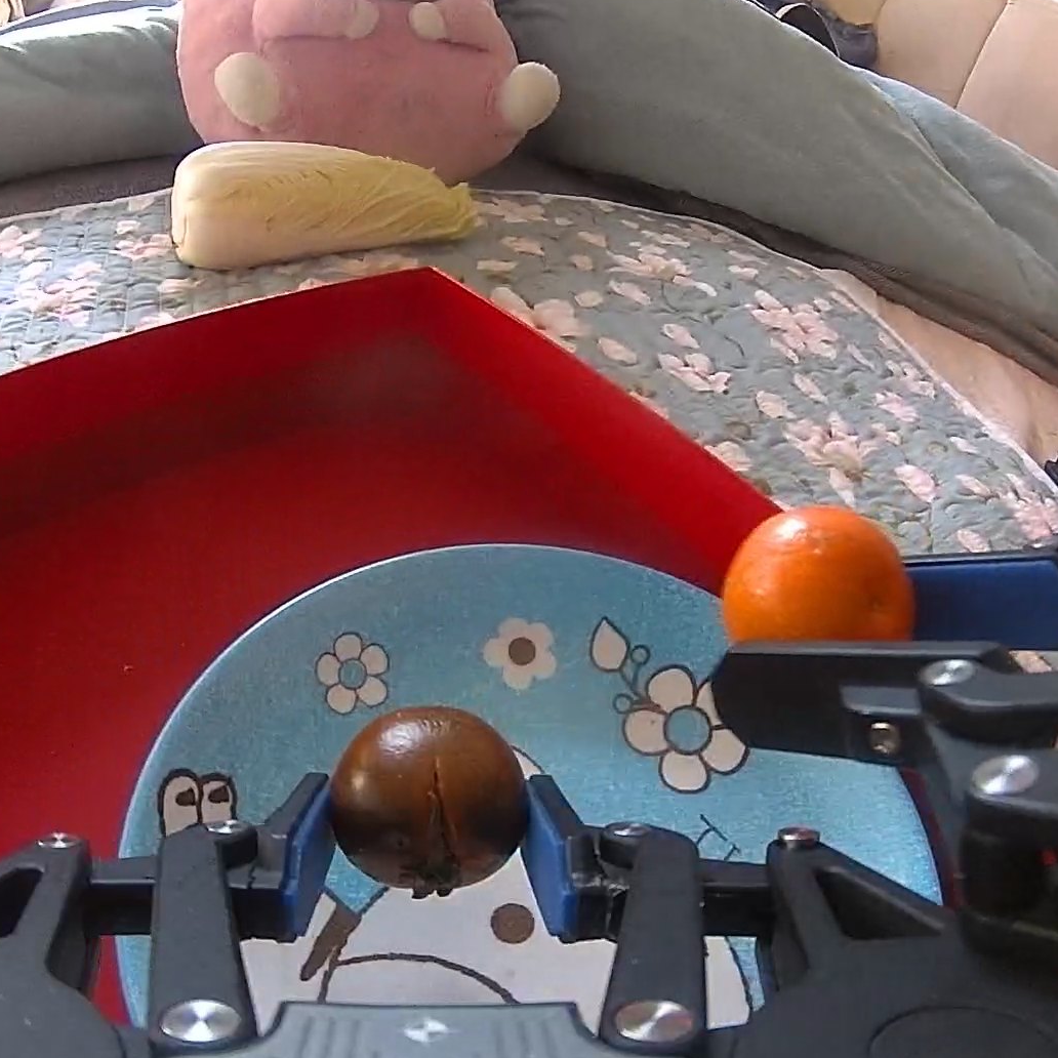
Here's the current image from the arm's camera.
<question>If someone blew on the napa cabbage @ <317, 204> from the side facing away from the middle of the photo, which way would it drift in the image, left or right?</question>
<answer>right</answer>
<question>Were the photo printed and hung upside down on a wall, which of the dark brown tomato @ <425, 796> or the napa cabbage @ <317, 204> would be seen nearer the floor?</question>
<answer>the napa cabbage</answer>
<question>After a 90-degree clockwise rotation of the image, is the dark brown tomato @ <425, 796> positioned above or below the mandarin @ <817, 576>?</question>
<answer>above</answer>
<question>Suppose someone at the camera is told the napa cabbage @ <317, 204> is rightward of the mandarin @ <817, 576>. Were they told the truth?</question>
<answer>no</answer>
<question>In a coordinate system for this image where y increases upward, would the napa cabbage @ <317, 204> get a lower y value than the mandarin @ <817, 576>?</question>
<answer>no</answer>
